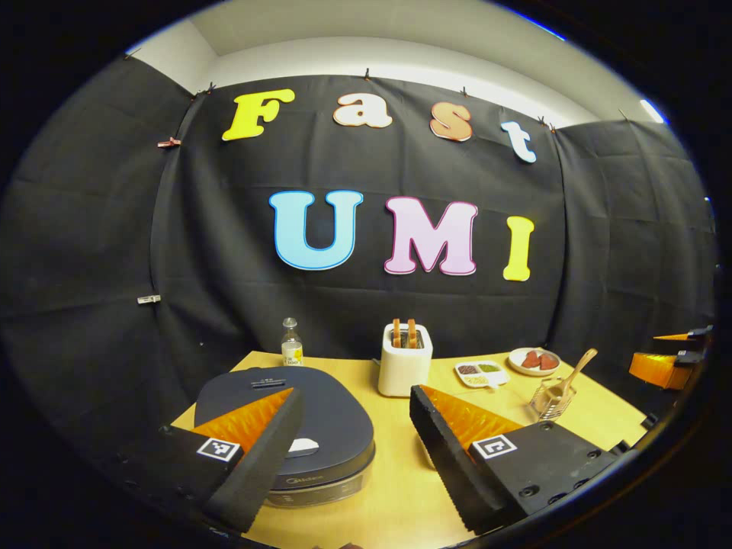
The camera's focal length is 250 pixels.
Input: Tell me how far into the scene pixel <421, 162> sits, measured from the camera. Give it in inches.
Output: 33.8 inches.
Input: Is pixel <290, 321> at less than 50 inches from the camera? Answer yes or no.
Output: Yes.
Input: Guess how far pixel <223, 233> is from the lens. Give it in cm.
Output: 77.7 centimeters.
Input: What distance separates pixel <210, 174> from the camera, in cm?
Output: 75.3 centimeters.
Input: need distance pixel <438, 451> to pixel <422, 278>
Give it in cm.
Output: 81.7 centimeters.
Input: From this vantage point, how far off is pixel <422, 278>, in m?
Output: 0.874 meters.
